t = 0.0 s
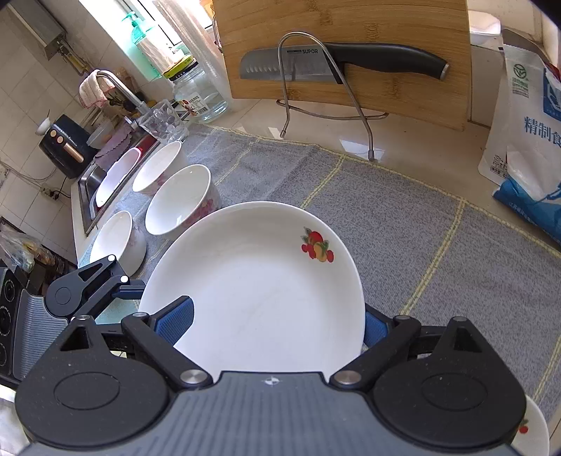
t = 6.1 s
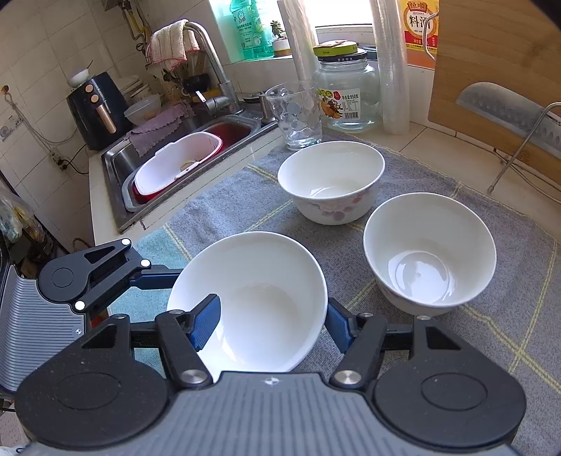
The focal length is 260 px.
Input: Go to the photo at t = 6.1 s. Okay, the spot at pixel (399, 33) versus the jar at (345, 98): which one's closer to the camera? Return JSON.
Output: {"estimate": "spot at pixel (399, 33)"}
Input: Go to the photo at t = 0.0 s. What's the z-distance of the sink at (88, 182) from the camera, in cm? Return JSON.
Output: {"estimate_cm": 93.7}
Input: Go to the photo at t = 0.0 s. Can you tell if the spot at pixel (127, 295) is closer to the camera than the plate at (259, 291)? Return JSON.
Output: {"estimate": false}
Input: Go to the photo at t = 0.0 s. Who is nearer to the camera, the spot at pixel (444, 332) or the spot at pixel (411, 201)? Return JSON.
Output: {"estimate": "spot at pixel (444, 332)"}
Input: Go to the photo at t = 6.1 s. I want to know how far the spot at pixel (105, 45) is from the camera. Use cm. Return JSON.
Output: {"estimate_cm": 112.2}
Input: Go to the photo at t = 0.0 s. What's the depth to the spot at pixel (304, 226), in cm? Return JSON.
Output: {"estimate_cm": 15.6}
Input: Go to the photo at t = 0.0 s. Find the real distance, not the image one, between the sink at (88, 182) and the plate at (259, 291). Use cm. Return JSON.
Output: {"estimate_cm": 114.6}
